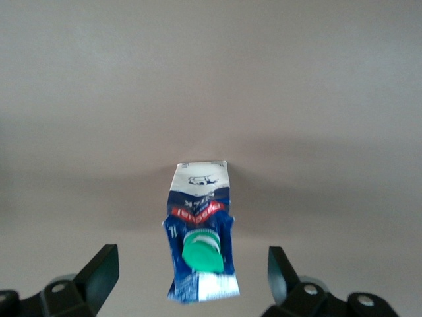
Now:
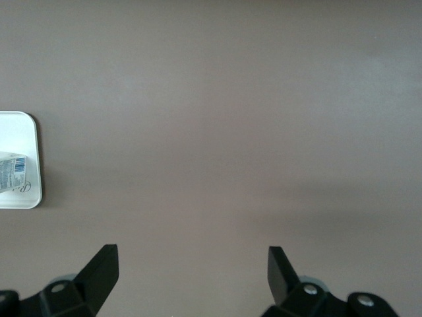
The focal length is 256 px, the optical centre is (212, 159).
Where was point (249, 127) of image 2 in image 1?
[285, 143]
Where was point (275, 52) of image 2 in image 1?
[339, 31]
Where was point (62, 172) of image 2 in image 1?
[6, 191]
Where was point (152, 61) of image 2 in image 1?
[144, 30]
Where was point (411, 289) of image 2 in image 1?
out of view
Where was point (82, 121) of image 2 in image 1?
[34, 119]
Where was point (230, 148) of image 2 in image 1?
[254, 171]
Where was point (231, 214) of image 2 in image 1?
[247, 257]
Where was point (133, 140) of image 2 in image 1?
[112, 152]
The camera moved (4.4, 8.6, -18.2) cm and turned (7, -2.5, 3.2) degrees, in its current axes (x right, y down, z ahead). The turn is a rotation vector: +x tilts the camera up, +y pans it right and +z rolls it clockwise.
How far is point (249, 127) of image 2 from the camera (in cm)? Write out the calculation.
Match in image 1: (285, 143)
Lens distortion: small
With the camera's turn undone = (285, 143) rotated by (-7, 2.5, -3.2) degrees = (297, 170)
Disparity in x = 297 - 249 = 48 px
Pixels from centre = 297 - 212 = 85 px
Depth = (focal length · move right - pixels from centre · move ahead) / disparity = (256 · 4.4 - 85 · (-18.2)) / 48 = (1126.4 - (-1547)) / 48 = 2673.4 / 48 = 55.7 cm
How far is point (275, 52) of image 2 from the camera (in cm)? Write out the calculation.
Match in image 1: (339, 31)
Lens distortion: small
With the camera's turn undone = (339, 31) rotated by (-7, 2.5, -3.2) degrees = (340, 59)
Disparity in x = 340 - 275 = 65 px
Pixels from centre = 340 - 212 = 128 px
Depth = (focal length · move right - pixels from centre · move ahead) / disparity = (256 · 4.4 - 128 · (-18.2)) / 65 = (1126.4 - (-2329.6)) / 65 = 3456 / 65 = 53.2 cm
